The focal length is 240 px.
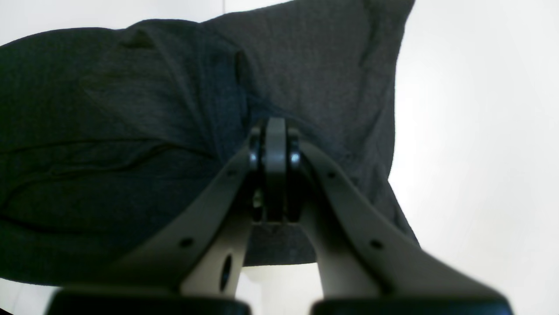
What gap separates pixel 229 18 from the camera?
0.585 ft

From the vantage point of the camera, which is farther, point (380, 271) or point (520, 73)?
point (520, 73)

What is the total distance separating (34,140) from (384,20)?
28.8 centimetres

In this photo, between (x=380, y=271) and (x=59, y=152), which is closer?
(x=380, y=271)

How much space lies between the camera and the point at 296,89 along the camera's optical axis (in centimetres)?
17.7

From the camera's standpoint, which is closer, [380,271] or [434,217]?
[380,271]

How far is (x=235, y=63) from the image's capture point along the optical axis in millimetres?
176

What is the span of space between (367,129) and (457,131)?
0.082m

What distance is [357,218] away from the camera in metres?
0.066

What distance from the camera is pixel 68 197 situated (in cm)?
17.8

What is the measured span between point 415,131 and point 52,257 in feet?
0.992

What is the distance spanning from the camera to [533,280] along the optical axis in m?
0.204

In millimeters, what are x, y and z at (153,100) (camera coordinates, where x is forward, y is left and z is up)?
(178, 94, 43)

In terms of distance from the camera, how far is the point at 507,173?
0.203 metres

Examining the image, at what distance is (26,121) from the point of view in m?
0.179

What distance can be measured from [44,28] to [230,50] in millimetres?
182

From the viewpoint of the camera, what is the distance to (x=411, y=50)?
0.202 metres

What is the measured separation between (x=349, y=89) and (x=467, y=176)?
0.419 feet

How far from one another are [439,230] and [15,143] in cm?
34.9

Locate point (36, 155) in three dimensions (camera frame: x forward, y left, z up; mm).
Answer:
(178, 184, 2)

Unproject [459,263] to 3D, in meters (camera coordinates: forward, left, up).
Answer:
(0.206, -0.156, -0.091)
